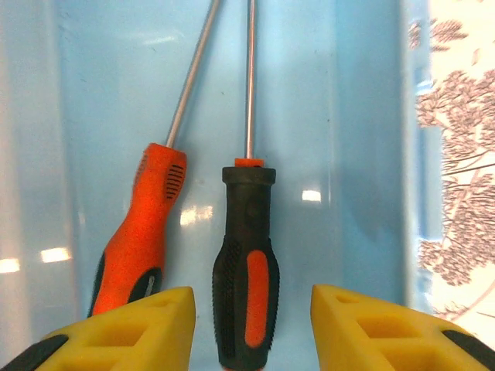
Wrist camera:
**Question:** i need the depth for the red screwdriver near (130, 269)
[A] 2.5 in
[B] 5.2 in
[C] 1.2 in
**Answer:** B

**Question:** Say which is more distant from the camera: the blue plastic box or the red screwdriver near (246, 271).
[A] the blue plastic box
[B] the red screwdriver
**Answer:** A

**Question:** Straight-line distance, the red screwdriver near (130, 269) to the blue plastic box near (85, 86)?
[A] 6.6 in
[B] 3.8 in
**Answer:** B

